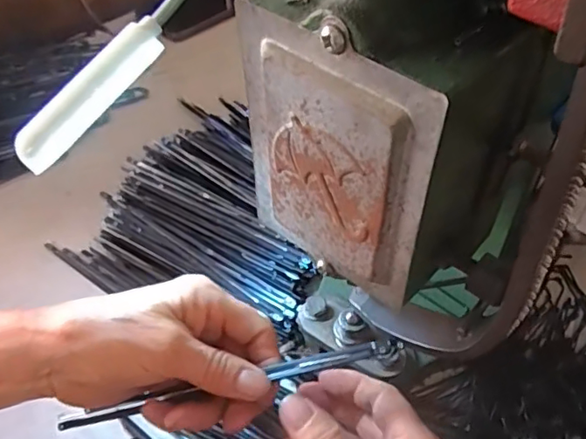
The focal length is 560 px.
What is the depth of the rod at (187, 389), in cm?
29.2
